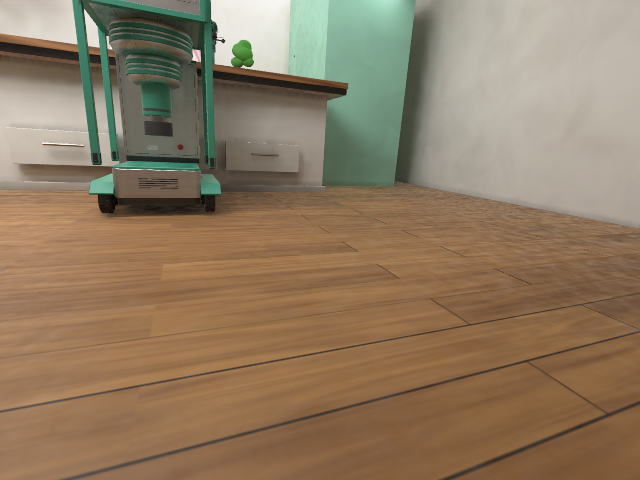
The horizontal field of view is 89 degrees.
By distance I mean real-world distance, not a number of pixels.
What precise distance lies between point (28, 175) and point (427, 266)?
7.764ft

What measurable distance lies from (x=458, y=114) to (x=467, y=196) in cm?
83.6

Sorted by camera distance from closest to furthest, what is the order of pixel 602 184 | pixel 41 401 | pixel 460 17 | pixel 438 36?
pixel 41 401, pixel 602 184, pixel 460 17, pixel 438 36

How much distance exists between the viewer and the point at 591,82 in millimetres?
2129

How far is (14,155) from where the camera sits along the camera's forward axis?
188.8 centimetres

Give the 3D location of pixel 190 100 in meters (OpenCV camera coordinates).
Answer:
(-0.737, -0.794, 1.859)

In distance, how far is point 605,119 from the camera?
81.40 inches

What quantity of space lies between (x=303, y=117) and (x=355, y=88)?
875 mm

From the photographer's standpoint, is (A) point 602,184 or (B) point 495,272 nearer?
(B) point 495,272

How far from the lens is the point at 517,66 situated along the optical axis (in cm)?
259.6

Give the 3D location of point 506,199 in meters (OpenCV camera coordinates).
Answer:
(1.566, -0.340, 2.740)

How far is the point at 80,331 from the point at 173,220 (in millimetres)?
925

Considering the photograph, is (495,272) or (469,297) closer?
(469,297)

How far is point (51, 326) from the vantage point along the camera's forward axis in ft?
1.992

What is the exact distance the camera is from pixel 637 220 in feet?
6.373

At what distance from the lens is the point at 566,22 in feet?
7.386

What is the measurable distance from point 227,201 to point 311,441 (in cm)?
177.5

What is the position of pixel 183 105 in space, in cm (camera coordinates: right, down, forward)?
(-77.5, -76.3, 185.2)

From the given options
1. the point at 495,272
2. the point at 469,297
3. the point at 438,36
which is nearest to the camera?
the point at 469,297

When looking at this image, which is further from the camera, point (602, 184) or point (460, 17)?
point (460, 17)

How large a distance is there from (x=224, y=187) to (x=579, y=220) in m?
2.403

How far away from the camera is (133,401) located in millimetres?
446

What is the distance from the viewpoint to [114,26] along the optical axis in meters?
1.371
